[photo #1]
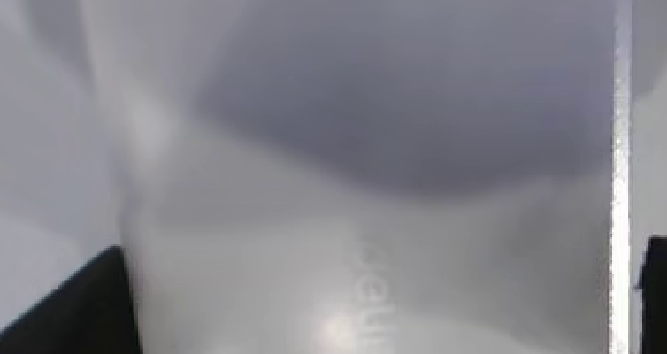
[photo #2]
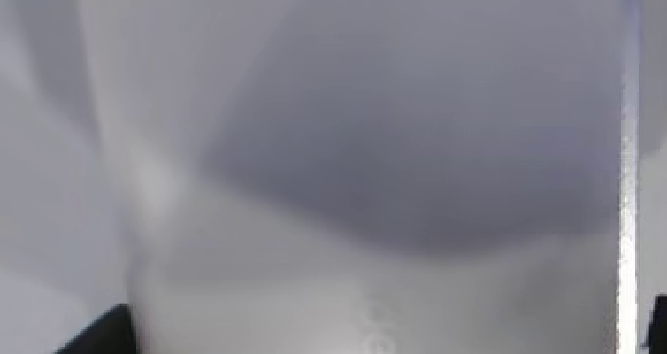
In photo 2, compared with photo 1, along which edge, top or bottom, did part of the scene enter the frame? top
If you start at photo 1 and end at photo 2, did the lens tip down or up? up
